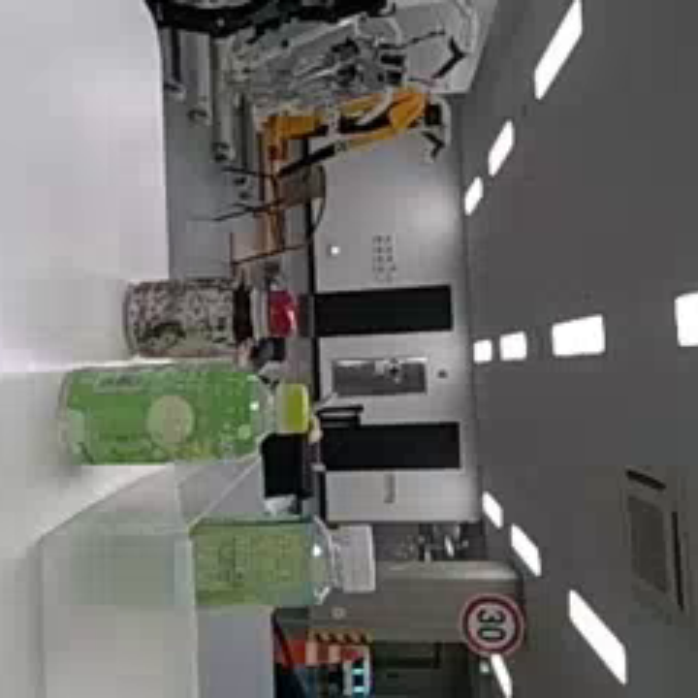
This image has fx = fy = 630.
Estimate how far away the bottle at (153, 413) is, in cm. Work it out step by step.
Actual size: about 15.1 cm
Edge pixels: (61, 416), (309, 409)
Apparent size = sqrt((309 - 61)^2 + (416 - 409)^2) = 248 px
Distance from the camera = focal length * actual size / apparent size = 630 * 15.1 / 248 = 38.4 cm
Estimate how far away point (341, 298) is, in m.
7.897
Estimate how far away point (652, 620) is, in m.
3.880
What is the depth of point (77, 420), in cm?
38.4
